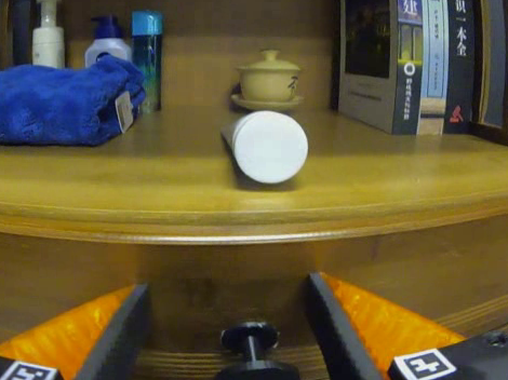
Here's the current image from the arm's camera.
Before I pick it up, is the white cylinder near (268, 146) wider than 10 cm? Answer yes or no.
No
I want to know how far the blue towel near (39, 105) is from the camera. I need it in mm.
About 273 mm.
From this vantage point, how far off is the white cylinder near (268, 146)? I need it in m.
It's roughly 0.18 m from the lens.
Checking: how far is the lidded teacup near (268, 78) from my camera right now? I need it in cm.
Roughly 43 cm from the viewpoint.
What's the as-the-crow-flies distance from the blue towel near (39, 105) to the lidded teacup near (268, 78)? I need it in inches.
Approximately 11 in.
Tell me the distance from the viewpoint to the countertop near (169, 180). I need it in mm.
That's 200 mm.
